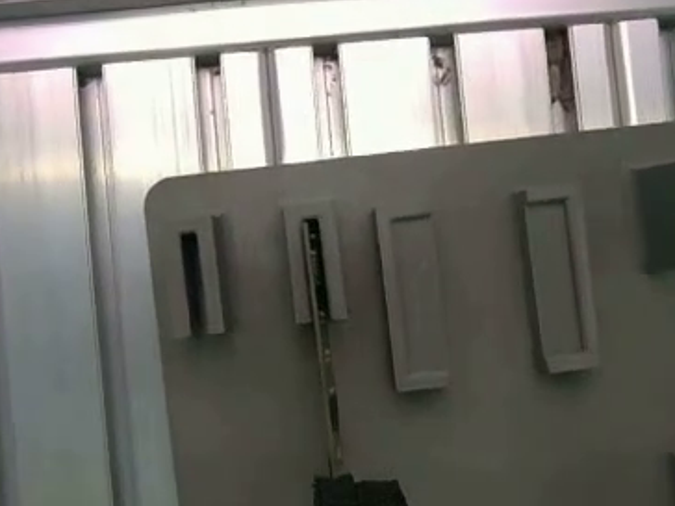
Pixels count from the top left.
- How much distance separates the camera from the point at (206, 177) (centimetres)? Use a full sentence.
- The point at (206, 177) appears at a camera distance of 23.7 cm.
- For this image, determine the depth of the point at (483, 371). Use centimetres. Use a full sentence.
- Measured from the camera, the point at (483, 371) is 24.2 cm away.
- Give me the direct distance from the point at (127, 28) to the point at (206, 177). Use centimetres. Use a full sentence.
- The 3D distance between the point at (127, 28) and the point at (206, 177) comes to 5.8 cm.
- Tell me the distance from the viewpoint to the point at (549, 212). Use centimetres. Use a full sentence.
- The point at (549, 212) is at a depth of 23.4 cm.
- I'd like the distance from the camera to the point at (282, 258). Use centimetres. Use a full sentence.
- By my estimate, the point at (282, 258) is 23.7 cm from the camera.
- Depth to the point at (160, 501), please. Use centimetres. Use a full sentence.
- The distance between the lens and the point at (160, 501) is 24.3 cm.
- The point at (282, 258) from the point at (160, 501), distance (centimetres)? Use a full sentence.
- Measured point to point, the point at (282, 258) and the point at (160, 501) are 9.0 cm apart.
